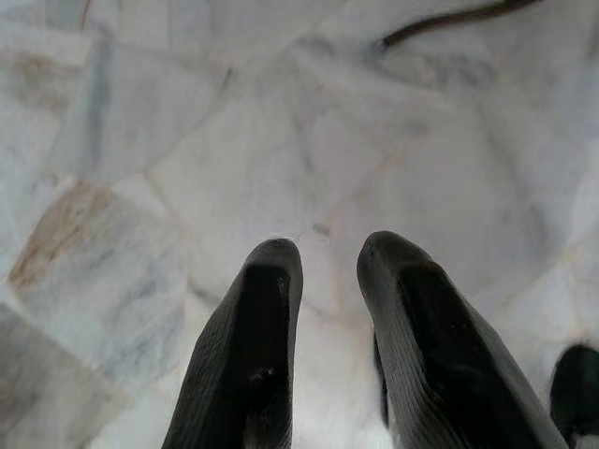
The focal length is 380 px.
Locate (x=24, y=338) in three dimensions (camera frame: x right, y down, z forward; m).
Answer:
(-0.614, 0.248, 0.833)

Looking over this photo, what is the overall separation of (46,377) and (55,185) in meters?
0.422

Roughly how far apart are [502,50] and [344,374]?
2.444 ft

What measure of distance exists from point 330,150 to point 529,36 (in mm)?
517

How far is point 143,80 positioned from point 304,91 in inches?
14.87

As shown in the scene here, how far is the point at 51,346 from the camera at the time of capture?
2.674 ft

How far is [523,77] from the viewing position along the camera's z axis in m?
0.797

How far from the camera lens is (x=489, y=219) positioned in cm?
67.3

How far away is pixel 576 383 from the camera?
1.966 ft

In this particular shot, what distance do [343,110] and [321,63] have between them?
128 millimetres

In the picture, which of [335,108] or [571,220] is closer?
[571,220]

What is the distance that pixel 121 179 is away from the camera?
33.14 inches

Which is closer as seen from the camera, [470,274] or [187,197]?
[470,274]

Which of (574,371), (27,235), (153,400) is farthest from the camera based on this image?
(27,235)

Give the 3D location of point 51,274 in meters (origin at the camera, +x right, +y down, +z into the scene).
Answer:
(-0.558, 0.108, 0.834)

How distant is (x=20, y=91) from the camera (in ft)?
3.008

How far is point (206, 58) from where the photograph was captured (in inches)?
33.44

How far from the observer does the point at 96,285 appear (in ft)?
2.641

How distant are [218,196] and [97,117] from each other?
366 millimetres

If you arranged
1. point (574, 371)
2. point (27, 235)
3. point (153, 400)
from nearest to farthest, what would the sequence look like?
point (574, 371)
point (153, 400)
point (27, 235)

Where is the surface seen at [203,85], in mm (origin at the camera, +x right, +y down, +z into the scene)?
(-221, -312, 841)

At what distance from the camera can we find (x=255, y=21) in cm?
84.8
